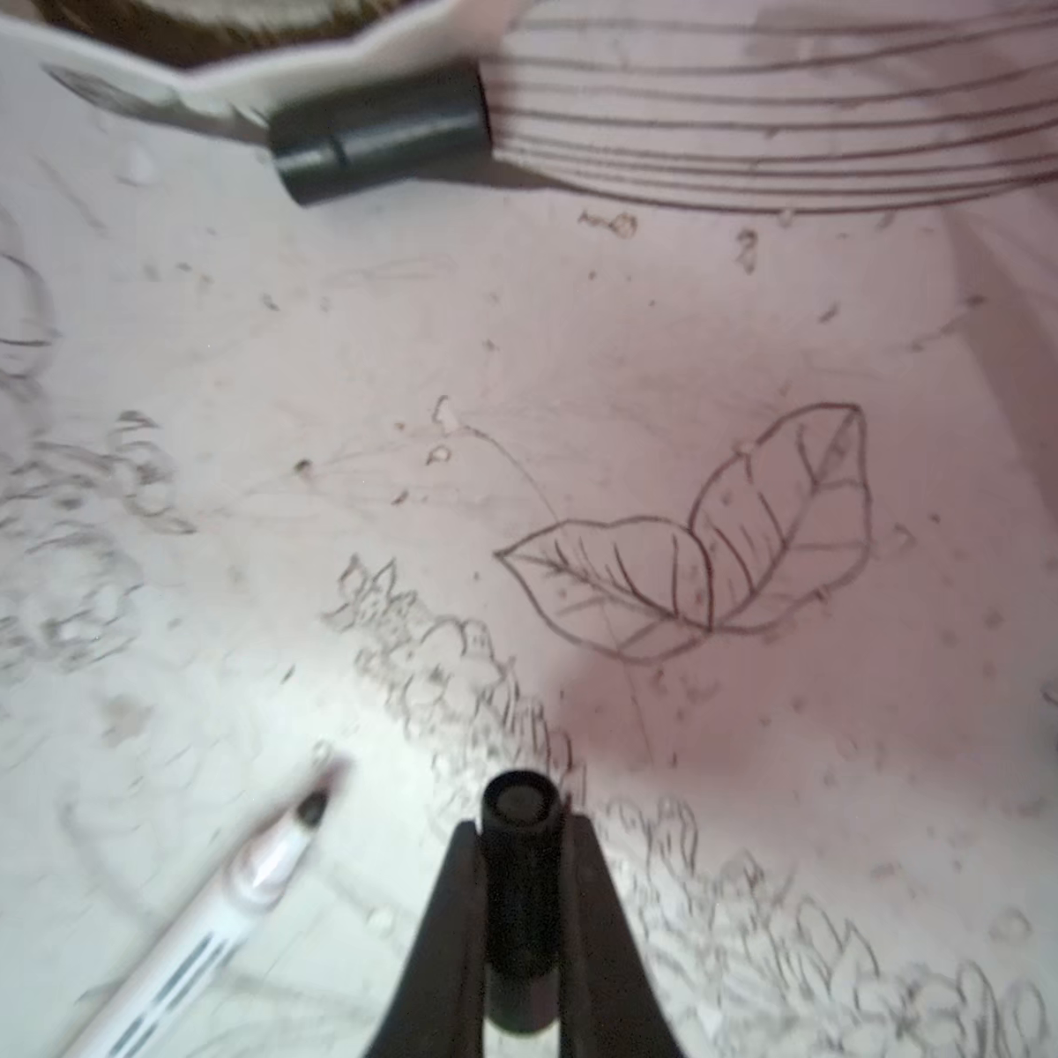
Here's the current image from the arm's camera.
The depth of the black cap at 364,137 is 9.4 centimeters.
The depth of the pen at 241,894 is 11.6 centimeters.
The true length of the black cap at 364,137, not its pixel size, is 3.5 centimeters.
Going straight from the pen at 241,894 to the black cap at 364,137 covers 13.0 centimeters.
